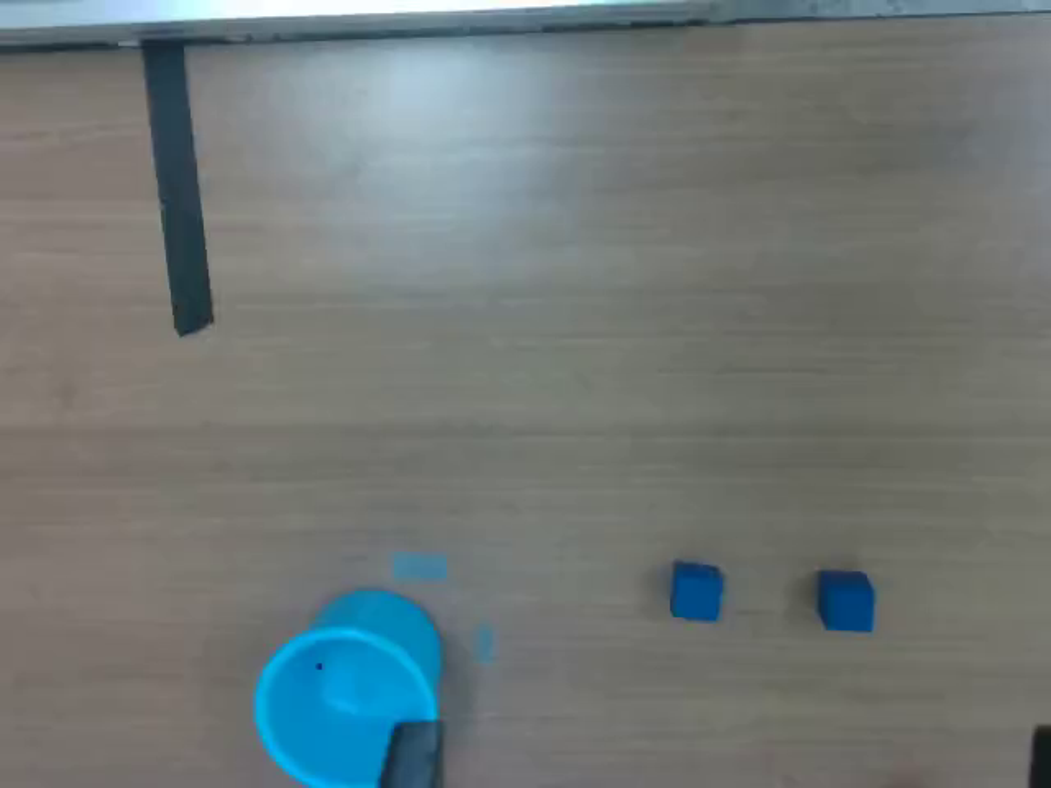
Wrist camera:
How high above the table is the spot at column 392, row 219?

around 0.0 cm

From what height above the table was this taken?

around 55.7 cm

